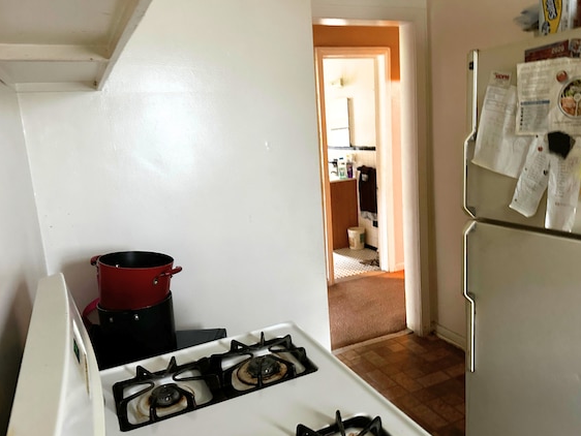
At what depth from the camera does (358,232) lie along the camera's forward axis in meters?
5.05

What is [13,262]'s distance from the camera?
96 cm

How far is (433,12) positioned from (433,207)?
3.81 feet

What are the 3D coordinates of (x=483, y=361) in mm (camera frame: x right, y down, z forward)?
(715, 530, 1663)

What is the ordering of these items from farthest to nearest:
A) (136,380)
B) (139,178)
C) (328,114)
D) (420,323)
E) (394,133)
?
(328,114), (394,133), (420,323), (139,178), (136,380)

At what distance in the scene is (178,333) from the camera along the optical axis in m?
1.54

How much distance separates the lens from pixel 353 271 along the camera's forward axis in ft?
14.6

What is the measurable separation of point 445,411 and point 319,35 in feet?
9.80

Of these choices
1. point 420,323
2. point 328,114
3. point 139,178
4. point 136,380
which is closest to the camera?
point 136,380

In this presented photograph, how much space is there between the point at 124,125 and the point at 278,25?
714 millimetres

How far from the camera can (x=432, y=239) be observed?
9.56 feet

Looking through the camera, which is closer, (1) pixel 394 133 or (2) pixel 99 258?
(2) pixel 99 258

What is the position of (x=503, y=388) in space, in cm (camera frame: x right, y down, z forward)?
(76, 61, 159)

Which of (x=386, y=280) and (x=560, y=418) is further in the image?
(x=386, y=280)

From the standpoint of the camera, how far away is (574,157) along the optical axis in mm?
1244

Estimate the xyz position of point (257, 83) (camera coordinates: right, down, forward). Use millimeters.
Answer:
(-128, -533, 1778)

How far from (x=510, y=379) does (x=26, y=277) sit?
1533mm

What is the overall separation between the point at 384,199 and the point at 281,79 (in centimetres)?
263

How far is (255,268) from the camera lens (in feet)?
6.14

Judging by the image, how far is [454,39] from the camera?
8.23ft

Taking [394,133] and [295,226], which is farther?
[394,133]

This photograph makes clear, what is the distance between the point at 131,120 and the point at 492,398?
5.41ft

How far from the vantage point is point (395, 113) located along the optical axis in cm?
404
